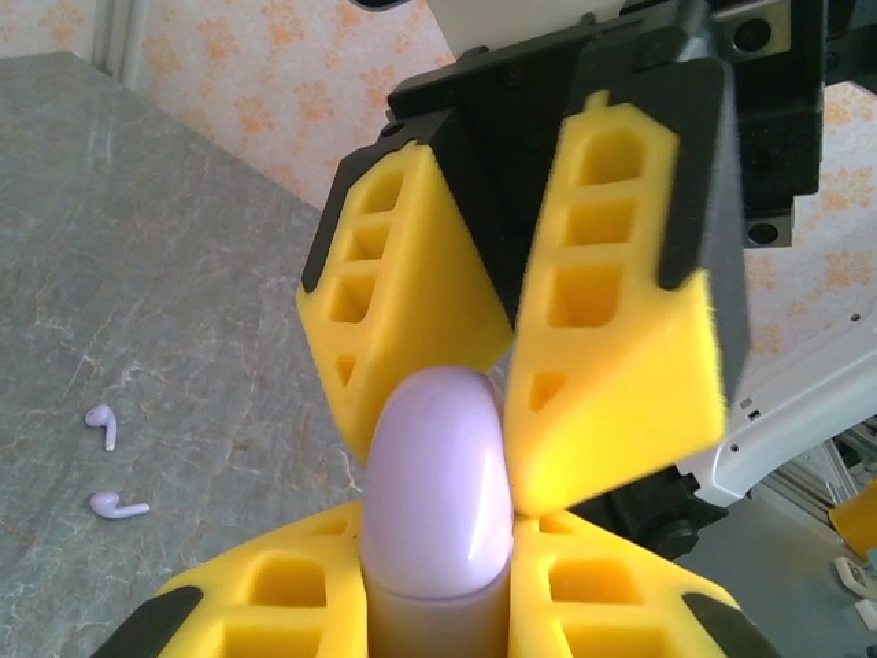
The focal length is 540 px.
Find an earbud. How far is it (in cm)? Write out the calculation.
Location: (104, 501)
Endpoints: (90, 498), (139, 515)
Apparent span = √((139 − 90)² + (515 − 498)²) = 52 px
Real span ≈ 3.0 cm
Depth = focal length × real span ÷ apparent span = 540 × 3.0 ÷ 52 = 31.2 cm
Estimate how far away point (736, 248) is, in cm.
8.8
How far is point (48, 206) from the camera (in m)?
0.48
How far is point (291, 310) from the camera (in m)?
0.54
